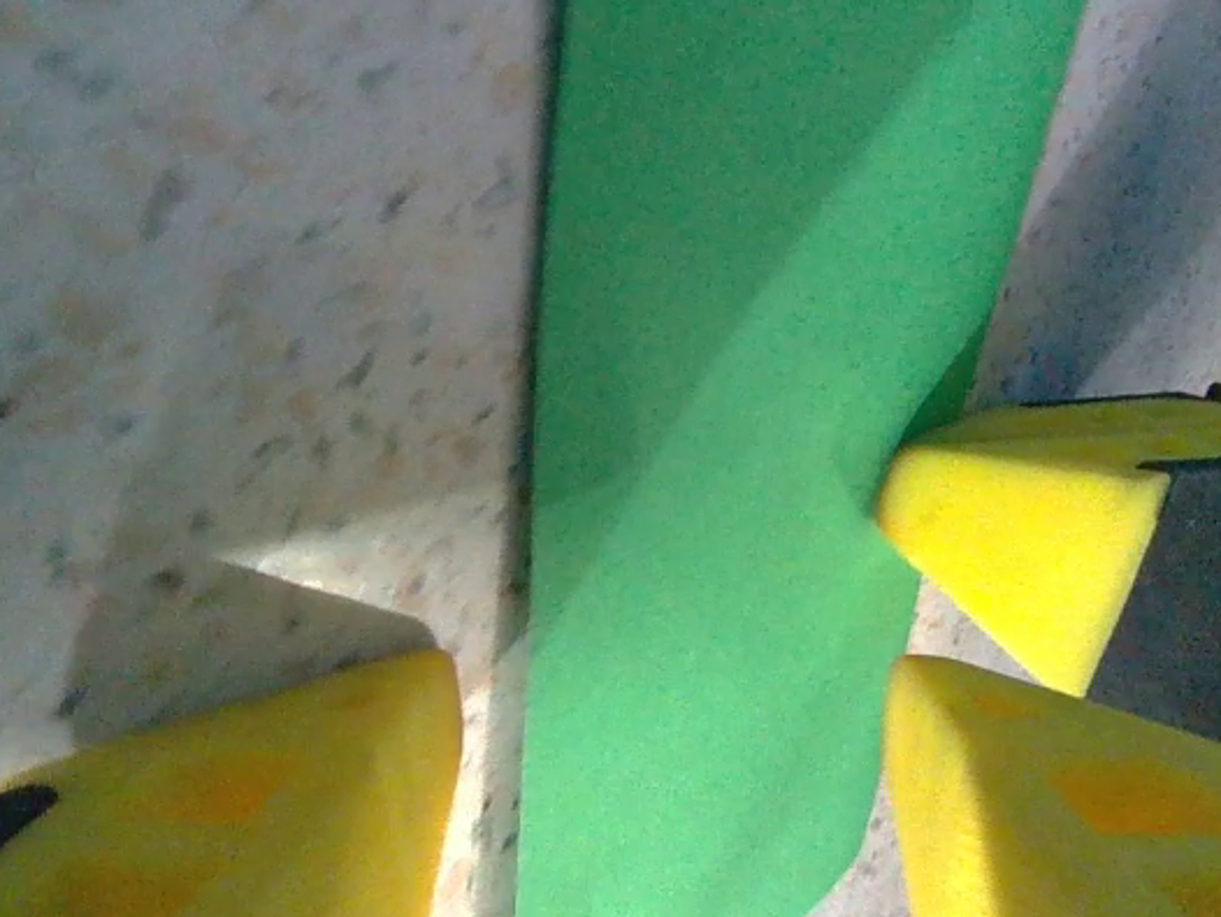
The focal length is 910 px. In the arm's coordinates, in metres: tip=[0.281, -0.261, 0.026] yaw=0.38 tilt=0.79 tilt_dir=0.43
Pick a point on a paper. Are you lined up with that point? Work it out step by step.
Paper: pixel (825, 10)
Spot straight below the gripper: (568, 627)
Offset right in the picture ≈ 0.039 m
Offset up in the picture ≈ 0.064 m
Picture right, in the arm's axes = (cos(yaw), sin(yaw)) = (cos(0.38), sin(0.38)) = (0.929, 0.371)
Picture up, in the arm's axes = (-sin(yaw), cos(yaw)) = (-0.371, 0.929)
Move = offset right × picture right + offset up × picture up = 0.039 × (0.929, 0.371) + 0.064 × (-0.371, 0.929) = (0.012, 0.074) m
New position = tip + move = (0.281, -0.261) + (0.012, 0.074) = (0.293, -0.187) m
Length of the move = √(0.012² + 0.074²) = 0.075 m
Lined up (within 0.02 m)? 0.075 ≥ 0.02, so no
